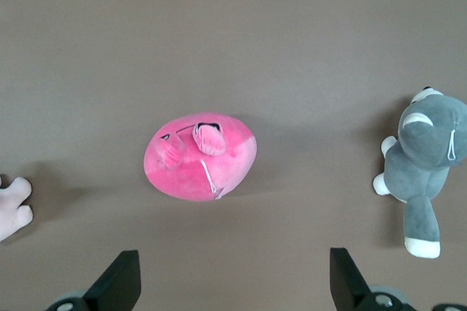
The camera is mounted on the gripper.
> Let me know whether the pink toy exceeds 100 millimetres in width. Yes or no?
yes
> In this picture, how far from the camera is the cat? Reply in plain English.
Roughly 490 millimetres.
